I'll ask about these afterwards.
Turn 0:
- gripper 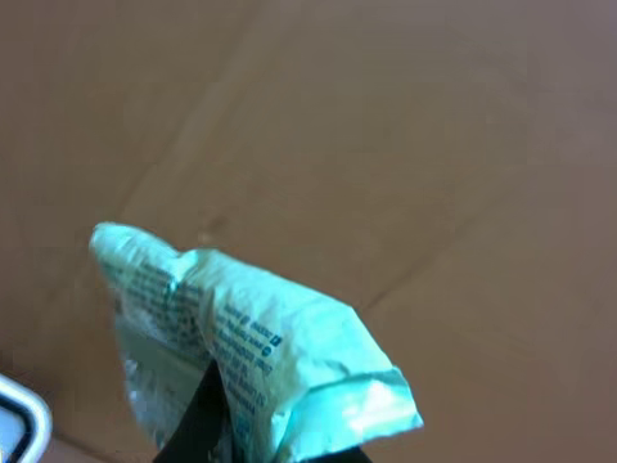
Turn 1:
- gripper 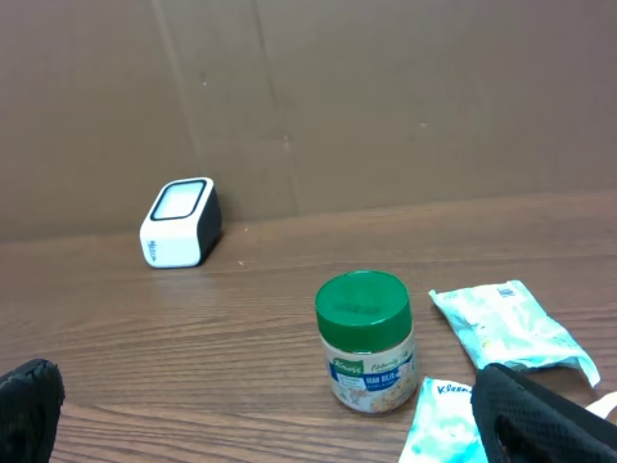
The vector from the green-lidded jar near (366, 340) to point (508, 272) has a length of 23.1 cm.
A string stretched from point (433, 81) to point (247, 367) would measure 41.2 cm.
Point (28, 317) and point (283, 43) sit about 49.2 cm from each other.
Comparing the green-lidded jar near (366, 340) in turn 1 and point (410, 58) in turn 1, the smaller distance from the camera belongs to the green-lidded jar near (366, 340) in turn 1.
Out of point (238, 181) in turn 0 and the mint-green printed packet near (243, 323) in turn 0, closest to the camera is the mint-green printed packet near (243, 323) in turn 0.
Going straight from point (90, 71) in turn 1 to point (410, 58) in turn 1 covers 47.3 cm.
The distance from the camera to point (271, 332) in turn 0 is 7.3 cm.
